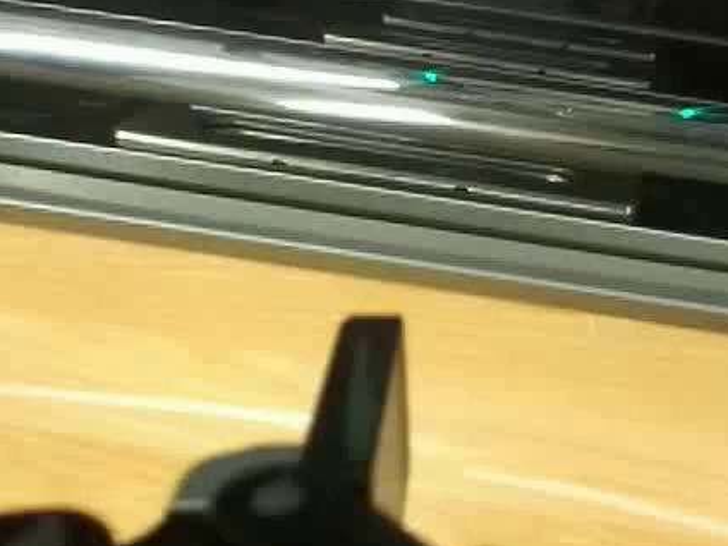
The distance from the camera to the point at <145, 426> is 45.4 centimeters.
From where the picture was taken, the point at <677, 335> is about 39.4 centimeters away.
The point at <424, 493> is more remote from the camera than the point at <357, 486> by 31.3 centimeters.
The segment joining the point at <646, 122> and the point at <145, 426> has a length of 20.6 centimeters.
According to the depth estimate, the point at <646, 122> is 44.0 centimeters from the camera.
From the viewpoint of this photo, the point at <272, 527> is 11.0 centimeters away.
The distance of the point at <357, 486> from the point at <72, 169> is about 36.2 centimeters.
